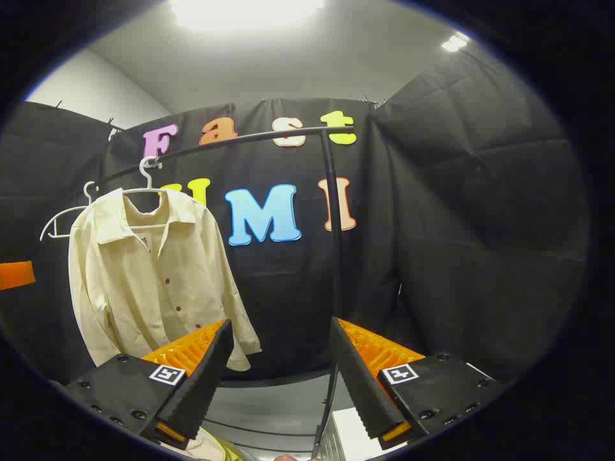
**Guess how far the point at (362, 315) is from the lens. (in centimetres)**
104.6

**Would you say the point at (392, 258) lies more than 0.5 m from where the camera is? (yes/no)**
Yes

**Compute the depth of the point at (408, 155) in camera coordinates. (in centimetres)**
86.4

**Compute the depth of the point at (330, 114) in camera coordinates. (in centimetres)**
102.1

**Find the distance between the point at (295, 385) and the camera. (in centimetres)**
110.5

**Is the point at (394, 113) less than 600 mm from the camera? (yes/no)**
No

